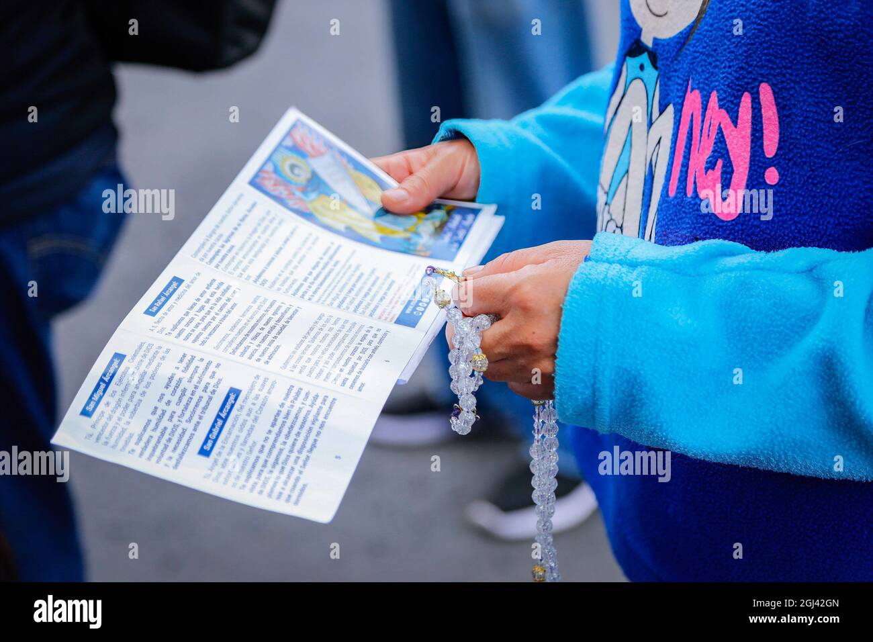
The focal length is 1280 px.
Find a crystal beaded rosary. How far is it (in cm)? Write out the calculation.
Pixel: (467, 415)
Opposite edges: (430, 266), (559, 577)
Size in pixels = sqrt((559 - 430)**2 + (577 - 266)**2) = 337 px
Physical size ~ 25.0 cm
Distance from the camera = focal length * physical size / size in pixels = 1280 * 25.0 / 337 = 95.0 cm
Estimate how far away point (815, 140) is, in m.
0.840
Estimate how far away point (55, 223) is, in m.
1.320
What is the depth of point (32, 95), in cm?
127.2
